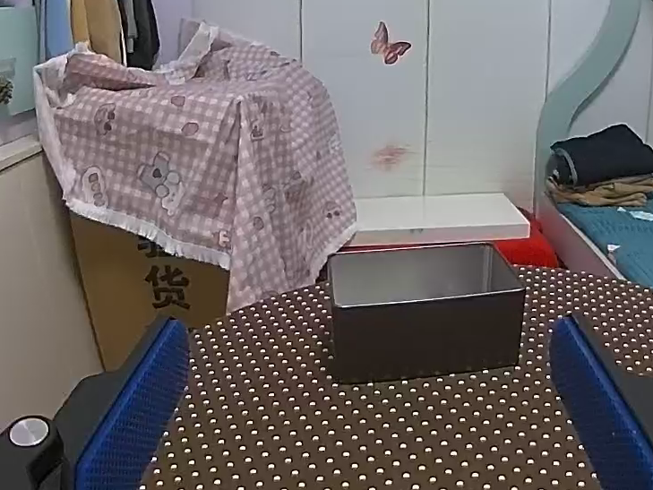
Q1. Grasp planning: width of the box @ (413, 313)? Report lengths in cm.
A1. 14.2

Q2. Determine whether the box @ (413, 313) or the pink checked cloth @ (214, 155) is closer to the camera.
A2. box

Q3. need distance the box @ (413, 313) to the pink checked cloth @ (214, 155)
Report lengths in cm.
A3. 70.4

